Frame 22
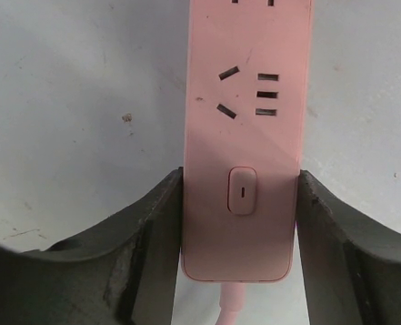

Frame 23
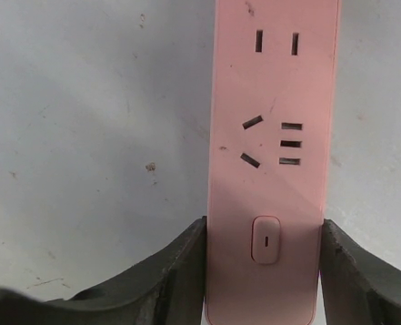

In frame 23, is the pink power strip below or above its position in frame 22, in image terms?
below
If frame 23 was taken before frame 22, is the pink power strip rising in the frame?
yes
